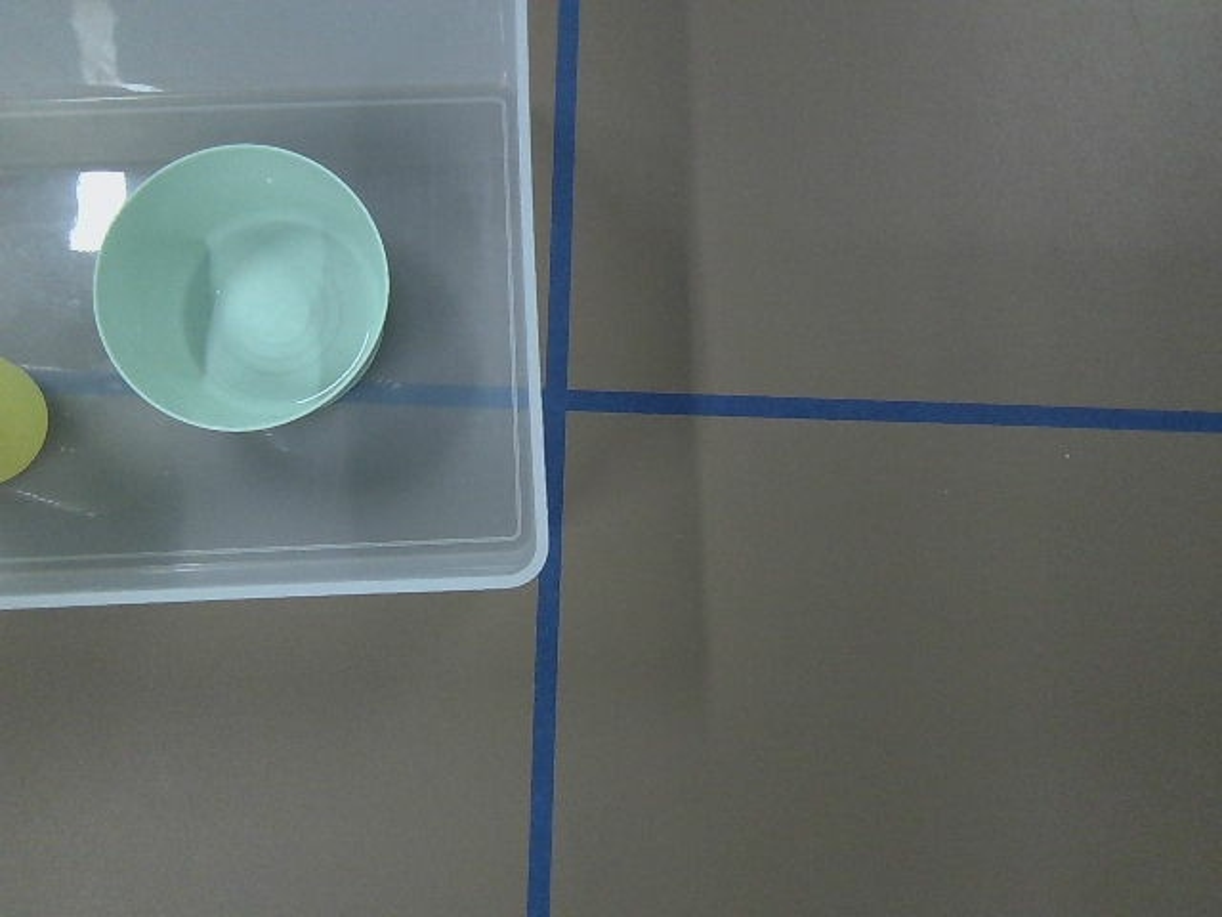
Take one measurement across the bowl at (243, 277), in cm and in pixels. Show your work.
True size: about 11.8 cm
Edges: (241, 146), (241, 430)
Apparent size = 430 - 146 = 284 px
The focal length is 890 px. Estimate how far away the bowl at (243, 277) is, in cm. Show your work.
Distance from the camera = focal length * true size / apparent size = 890 * 11.8 / 284 = 37.0 cm
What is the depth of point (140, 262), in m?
0.377
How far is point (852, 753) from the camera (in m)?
0.399
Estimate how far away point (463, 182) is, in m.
0.415
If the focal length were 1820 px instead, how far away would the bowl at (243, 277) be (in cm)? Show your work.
Distance from the camera = focal length * true size / apparent size = 1820 * 11.8 / 284 = 75.6 cm
